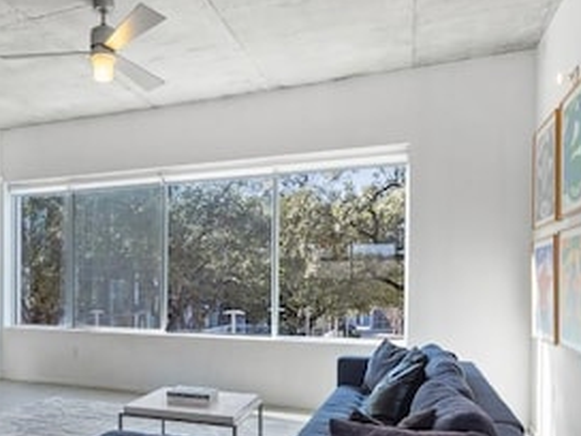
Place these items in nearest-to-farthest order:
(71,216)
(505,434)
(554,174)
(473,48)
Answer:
(505,434) → (554,174) → (473,48) → (71,216)

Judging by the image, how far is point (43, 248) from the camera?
252 inches

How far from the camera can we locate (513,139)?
529 centimetres

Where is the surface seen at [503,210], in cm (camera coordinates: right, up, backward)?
(161, 1, -524)

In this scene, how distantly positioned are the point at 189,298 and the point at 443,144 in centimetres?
270

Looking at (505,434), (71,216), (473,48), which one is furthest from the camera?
(71,216)

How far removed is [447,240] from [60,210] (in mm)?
4084

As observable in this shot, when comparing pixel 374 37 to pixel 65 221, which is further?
pixel 65 221

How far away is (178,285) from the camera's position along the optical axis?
5.91 metres

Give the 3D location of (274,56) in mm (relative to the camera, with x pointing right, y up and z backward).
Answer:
(-194, 1274, -4968)

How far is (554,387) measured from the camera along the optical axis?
170 inches

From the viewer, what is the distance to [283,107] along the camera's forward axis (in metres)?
5.74

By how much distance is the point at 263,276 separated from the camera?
18.8 feet

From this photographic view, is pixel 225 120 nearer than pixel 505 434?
No

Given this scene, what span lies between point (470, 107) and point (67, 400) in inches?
172

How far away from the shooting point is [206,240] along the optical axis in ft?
19.4

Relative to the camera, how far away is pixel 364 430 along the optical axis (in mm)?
1807

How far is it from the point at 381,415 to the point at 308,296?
290cm

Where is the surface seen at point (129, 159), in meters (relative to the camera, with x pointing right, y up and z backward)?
(-1.75, 0.63, -6.06)

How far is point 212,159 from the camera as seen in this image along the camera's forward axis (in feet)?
19.2

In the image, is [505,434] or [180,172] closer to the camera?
[505,434]

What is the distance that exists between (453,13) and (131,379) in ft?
14.1

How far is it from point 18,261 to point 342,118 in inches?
159
